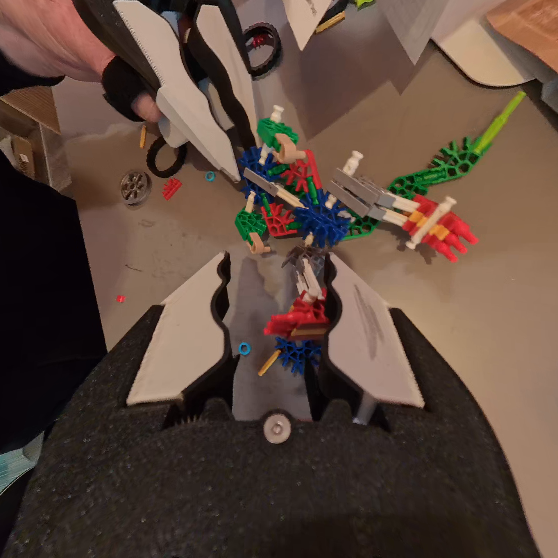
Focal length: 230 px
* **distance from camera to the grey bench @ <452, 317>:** 150 mm.
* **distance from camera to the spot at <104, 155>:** 272 mm.
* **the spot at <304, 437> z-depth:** 50 mm.
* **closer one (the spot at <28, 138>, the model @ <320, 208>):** The model @ <320, 208>.
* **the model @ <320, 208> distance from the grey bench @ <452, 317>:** 110 mm.
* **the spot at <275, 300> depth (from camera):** 188 mm.
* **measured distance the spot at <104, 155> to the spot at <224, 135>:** 213 mm.
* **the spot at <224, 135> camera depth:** 151 mm.
